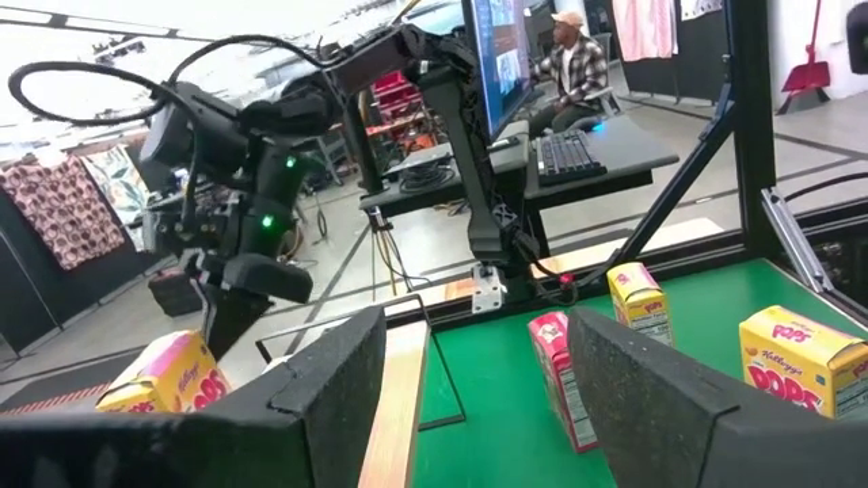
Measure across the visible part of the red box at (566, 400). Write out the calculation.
True span ≈ 14.0 cm
Edge pixels: (546, 315), (579, 452)
Span in the image = √((579 − 546)² + (452 − 315)²) = 141 px
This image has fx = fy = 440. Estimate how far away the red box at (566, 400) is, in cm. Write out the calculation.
Depth = focal length × true span ÷ span in the image = 440 × 14.0 ÷ 141 = 43.7 cm
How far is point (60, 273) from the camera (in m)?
4.411
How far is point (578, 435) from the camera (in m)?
0.433
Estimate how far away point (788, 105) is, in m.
3.794
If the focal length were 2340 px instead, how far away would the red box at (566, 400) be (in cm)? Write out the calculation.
Depth = focal length × true span ÷ span in the image = 2340 × 14.0 ÷ 141 = 232.3 cm
